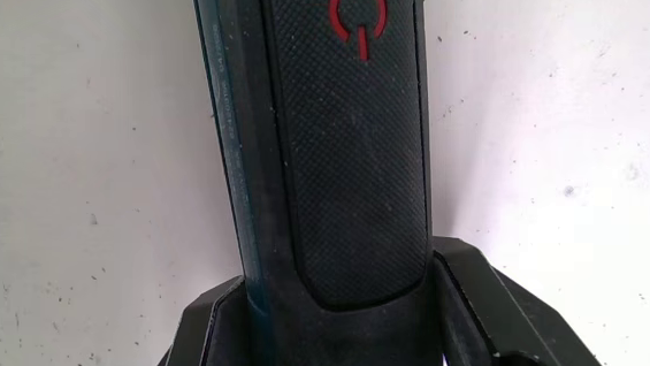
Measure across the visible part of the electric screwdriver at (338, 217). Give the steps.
True size ≈ 3.3 cm
Opposite edges: (236, 226), (429, 210)
Apparent size = √((429 - 236)² + (226 - 210)²) = 194 px
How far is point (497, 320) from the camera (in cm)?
6.5
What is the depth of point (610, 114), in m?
0.10
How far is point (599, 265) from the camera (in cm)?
11.2
